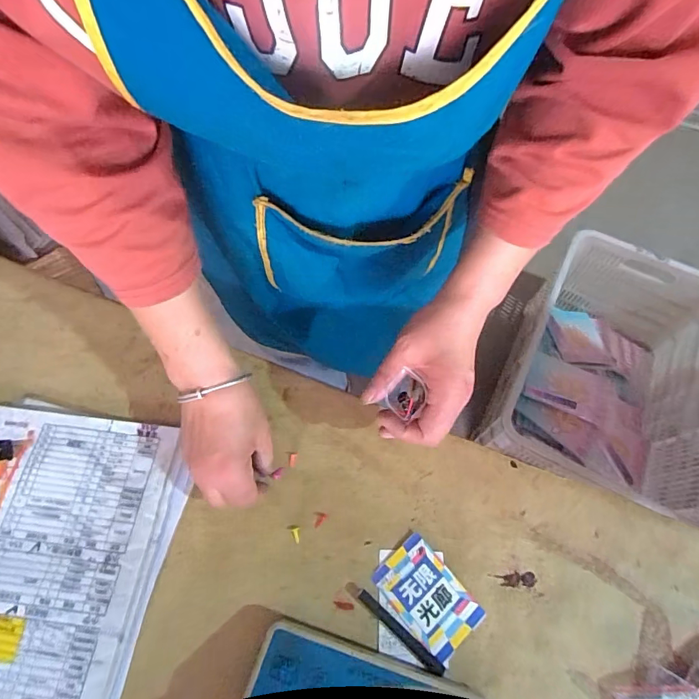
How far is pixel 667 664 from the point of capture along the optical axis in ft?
1.208

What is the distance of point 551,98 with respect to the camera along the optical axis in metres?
0.280

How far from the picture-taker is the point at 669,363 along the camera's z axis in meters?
1.205

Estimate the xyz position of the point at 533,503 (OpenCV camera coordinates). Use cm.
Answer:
(18.1, 15.2, 42.3)

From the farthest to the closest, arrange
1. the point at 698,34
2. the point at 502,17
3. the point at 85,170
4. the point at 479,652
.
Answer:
the point at 479,652, the point at 85,170, the point at 698,34, the point at 502,17

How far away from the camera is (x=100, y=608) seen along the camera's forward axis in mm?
377

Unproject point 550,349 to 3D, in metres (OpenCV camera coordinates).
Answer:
(0.554, -0.001, 1.187)

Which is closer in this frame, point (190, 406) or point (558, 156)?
point (558, 156)

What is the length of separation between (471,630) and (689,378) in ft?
3.504

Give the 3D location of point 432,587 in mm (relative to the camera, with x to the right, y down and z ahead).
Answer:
(75, 215, 389)

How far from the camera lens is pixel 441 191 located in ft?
1.316

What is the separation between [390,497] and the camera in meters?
0.426

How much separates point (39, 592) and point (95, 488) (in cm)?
9.3

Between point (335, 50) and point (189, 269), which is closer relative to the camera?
point (335, 50)

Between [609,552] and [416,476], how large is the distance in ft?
0.624

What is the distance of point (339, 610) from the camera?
38.4 cm

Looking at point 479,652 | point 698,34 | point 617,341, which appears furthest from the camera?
point 617,341

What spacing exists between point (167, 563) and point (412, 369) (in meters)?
0.286

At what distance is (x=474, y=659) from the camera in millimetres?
367

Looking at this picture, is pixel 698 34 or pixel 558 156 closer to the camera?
pixel 698 34

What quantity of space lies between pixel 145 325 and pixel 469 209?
0.351m

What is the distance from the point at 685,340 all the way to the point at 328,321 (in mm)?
1123

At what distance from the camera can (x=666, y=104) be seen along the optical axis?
25.0cm
